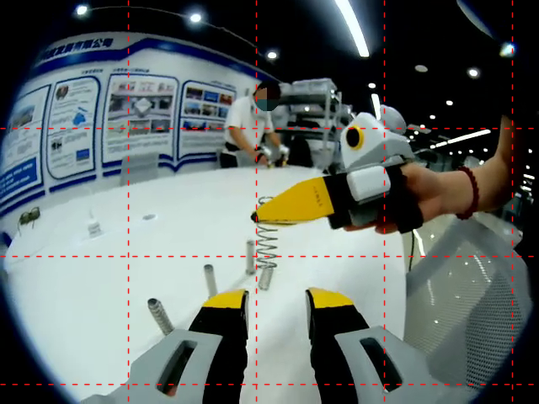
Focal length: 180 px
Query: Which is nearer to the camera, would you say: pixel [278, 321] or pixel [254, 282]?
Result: Pixel [278, 321]
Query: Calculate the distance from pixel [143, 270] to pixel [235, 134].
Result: Approx. 136.6 centimetres
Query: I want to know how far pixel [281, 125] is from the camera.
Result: Approx. 261.5 centimetres
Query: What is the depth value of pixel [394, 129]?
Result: Approx. 14.7 centimetres
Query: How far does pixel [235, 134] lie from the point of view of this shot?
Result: Approx. 138.7 centimetres
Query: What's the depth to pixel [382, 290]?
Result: Approx. 22.3 centimetres
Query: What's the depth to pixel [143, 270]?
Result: Approx. 22.4 centimetres
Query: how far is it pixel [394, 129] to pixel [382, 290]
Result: Approx. 23.5 centimetres
